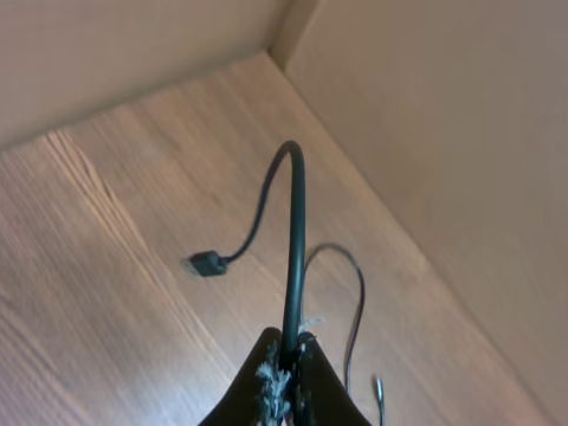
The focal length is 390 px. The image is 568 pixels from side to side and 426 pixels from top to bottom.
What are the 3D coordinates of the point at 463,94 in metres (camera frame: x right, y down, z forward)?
(0.235, -0.156, 0.495)

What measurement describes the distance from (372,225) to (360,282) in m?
0.108

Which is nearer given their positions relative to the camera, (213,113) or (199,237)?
(199,237)

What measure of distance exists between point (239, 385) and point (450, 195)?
585 mm

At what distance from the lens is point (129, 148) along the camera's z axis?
57.5 centimetres

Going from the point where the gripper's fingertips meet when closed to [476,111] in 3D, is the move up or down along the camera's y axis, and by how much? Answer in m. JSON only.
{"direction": "up", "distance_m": 0.166}

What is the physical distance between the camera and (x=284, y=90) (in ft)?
2.354

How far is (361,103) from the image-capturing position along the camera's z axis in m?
0.629

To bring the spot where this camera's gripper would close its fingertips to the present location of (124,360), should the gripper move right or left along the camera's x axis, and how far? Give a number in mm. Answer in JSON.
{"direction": "left", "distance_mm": 196}

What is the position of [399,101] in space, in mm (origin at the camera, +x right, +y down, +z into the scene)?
(174, -168, 572)

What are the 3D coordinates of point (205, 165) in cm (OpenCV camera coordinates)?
(-12.3, -7.5, 60.7)

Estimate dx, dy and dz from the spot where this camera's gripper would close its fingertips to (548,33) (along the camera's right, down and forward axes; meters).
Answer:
(0.277, -0.223, 0.298)

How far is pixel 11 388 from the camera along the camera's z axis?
42.8 cm

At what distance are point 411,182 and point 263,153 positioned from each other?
0.251 meters

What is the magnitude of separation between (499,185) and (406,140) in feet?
0.498

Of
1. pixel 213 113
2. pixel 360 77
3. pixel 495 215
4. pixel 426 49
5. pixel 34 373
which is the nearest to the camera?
pixel 34 373

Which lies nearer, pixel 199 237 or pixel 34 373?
pixel 34 373

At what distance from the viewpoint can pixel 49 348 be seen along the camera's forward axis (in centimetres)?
45.2

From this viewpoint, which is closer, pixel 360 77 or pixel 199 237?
pixel 199 237

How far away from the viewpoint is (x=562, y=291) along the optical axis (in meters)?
0.523

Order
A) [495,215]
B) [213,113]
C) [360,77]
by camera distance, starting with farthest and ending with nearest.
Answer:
[213,113] → [360,77] → [495,215]

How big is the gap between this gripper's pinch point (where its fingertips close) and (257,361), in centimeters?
2.2

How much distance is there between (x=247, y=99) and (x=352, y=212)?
0.885 ft

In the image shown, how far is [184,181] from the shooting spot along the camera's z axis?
0.585m

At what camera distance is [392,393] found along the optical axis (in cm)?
57.2

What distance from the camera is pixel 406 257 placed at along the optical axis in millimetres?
672

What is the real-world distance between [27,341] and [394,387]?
0.496 metres
